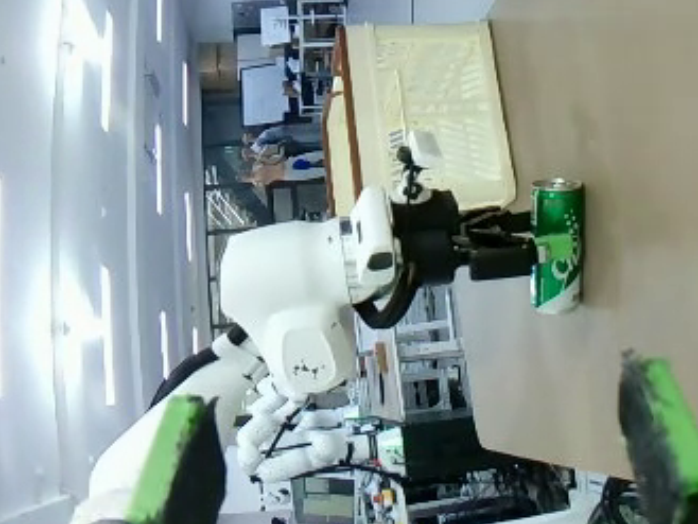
Compute the norm of the vector from the spot at column 155, row 132 to the can at column 556, row 245. Reply in plain English.
Answer: Roughly 15.8 feet.
Compute the norm of the vector from the spot at column 285, row 259 to the spot at column 28, row 484. Reply in plain English.
Answer: Roughly 11.2 feet.
Compute the norm of the vector from the spot at column 194, row 102 to the spot at column 278, row 81. Reply in plain English.
Answer: Roughly 2.0 feet.
Compute the norm of the vector from the spot at column 100, row 393 to the spot at column 597, row 469. Reply in plain English.
Answer: Roughly 15.1 feet.
From this vantage point, how far off is the spot at column 597, row 469? Reply in plain English.
Answer: I'd estimate 2.5 feet.
